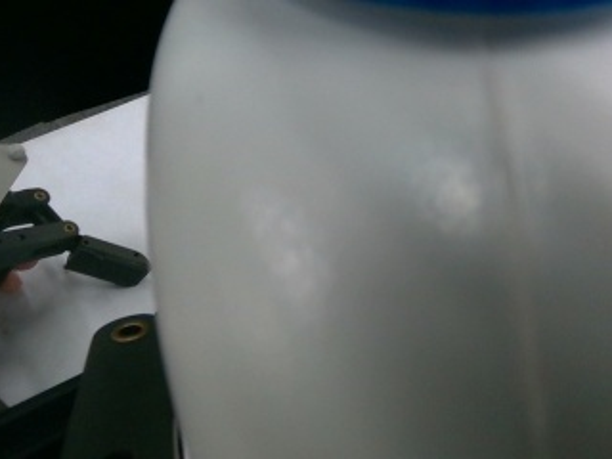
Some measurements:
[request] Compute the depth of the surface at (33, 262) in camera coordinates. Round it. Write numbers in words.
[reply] Twenty-two centimetres
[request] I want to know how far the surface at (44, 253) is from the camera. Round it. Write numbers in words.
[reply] Twenty-one centimetres
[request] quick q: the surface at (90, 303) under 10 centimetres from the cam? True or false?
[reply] False
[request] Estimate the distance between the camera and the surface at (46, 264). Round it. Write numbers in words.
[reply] Twenty-six centimetres
